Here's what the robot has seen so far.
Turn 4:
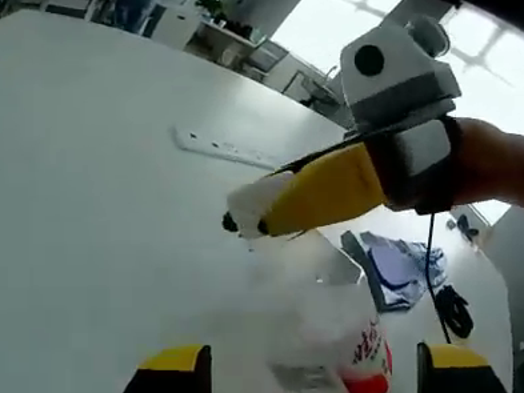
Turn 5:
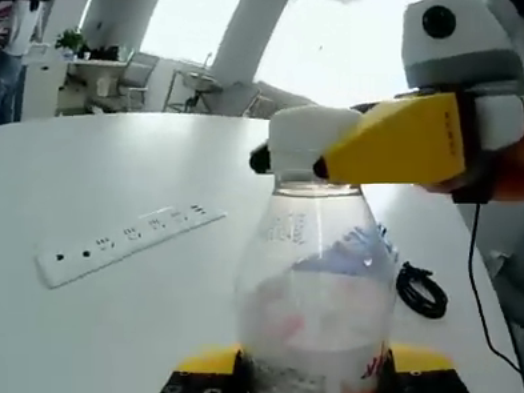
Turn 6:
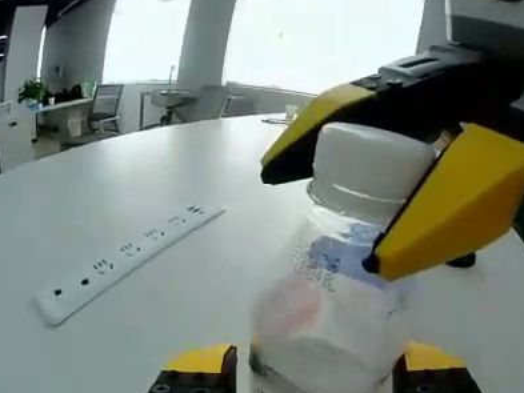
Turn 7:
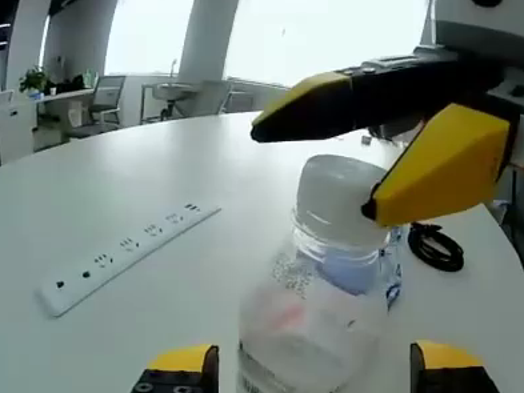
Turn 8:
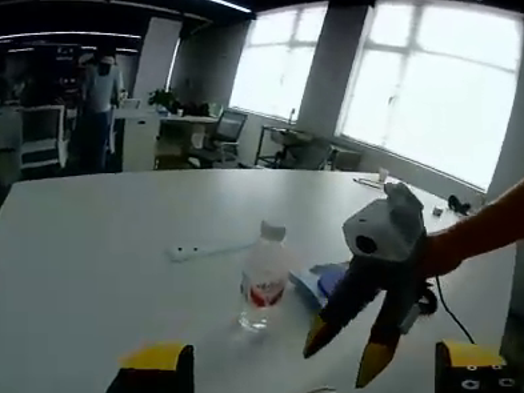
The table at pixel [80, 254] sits 0.473m from the camera.
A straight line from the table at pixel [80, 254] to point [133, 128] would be 2.734m long.
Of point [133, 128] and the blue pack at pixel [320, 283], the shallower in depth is the blue pack at pixel [320, 283].
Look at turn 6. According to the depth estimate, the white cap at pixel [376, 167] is 0.061m from the camera.
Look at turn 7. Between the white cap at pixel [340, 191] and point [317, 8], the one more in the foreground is the white cap at pixel [340, 191].
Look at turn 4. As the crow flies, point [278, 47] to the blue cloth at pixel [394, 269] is 3.178m.
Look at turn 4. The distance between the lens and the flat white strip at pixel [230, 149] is 0.397m.
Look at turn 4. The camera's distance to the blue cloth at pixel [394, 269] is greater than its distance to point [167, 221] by 0.139m.
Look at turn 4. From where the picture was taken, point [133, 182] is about 0.237m away.
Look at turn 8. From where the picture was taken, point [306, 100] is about 3.388m away.
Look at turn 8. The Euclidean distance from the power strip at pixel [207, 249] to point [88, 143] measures 2.446m.
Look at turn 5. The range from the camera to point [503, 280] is 1.437m.
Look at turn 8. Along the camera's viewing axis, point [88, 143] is 2.328m out.
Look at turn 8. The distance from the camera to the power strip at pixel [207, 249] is 0.589m.
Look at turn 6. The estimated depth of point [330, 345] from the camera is 0.068m.
